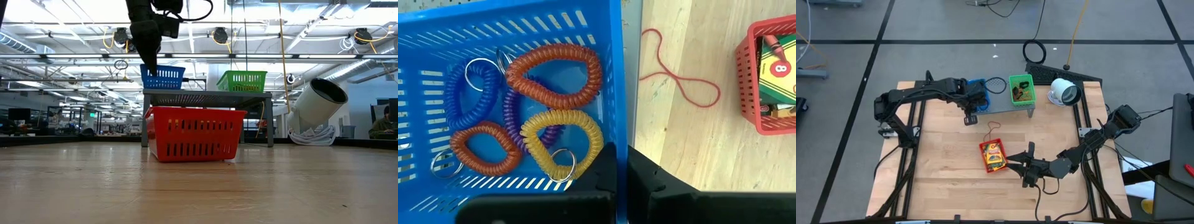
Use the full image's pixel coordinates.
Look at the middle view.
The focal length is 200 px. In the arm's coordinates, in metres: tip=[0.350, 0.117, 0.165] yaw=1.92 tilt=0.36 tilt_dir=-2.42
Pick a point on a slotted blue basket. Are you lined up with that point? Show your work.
Slotted blue basket: pixel (522, 25)
Going straight down, the gripper lands at: (623, 125)
Offset right in the image ≈ -0.065 m
Offset up in the image ≈ 0.079 m
Image right, in the arm's axes = (cos(yaw), sin(yaw)) = (cos(1.92), sin(1.92)) = (-0.342, 0.940)
Image up, in the arm's axes = (-sin(yaw), cos(yaw)) = (-0.940, -0.342)
Move = offset right · image right + offset up · image up = -0.065 · (-0.342, 0.940) + 0.079 · (-0.940, -0.342) = (-0.052, -0.088) m
Goal = tip + move = (0.350, 0.117) + (-0.052, -0.088) = (0.298, 0.029) m
Distance to move = √((-0.052)² + (-0.088)²) = 0.102 m
Lined up (within 0.02 m)? 0.102 ≥ 0.02, so no
